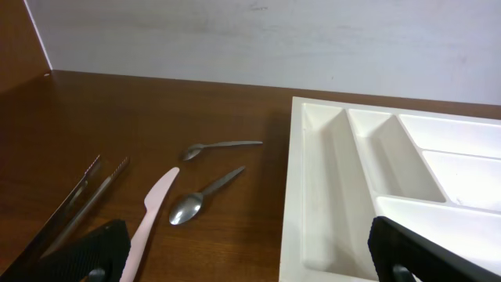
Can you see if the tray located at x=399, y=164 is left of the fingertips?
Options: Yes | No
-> No
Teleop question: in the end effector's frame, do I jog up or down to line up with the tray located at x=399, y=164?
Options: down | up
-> down
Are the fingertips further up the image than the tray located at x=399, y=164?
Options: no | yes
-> no
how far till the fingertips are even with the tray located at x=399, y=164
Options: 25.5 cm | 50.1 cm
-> 25.5 cm
